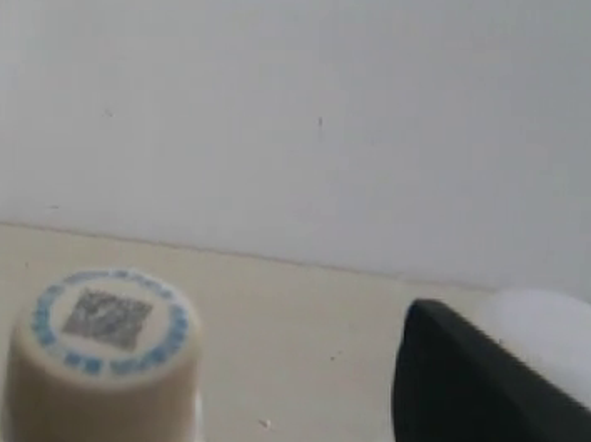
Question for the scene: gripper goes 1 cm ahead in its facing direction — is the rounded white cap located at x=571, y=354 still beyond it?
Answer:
Yes.
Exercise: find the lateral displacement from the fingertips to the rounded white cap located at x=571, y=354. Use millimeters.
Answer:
To be in line with the rounded white cap located at x=571, y=354, the fingertips should slide 72 mm right.
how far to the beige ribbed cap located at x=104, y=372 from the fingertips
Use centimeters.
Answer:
Measured at the fingertips, my distance to the beige ribbed cap located at x=104, y=372 is 1.0 cm.
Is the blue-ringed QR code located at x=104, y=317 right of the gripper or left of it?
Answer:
Measured against the claw, the blue-ringed QR code located at x=104, y=317 lies left.
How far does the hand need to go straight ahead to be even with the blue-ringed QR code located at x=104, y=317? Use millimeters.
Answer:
For the fingertips to be even with the blue-ringed QR code located at x=104, y=317, the arm must advance 8 mm.
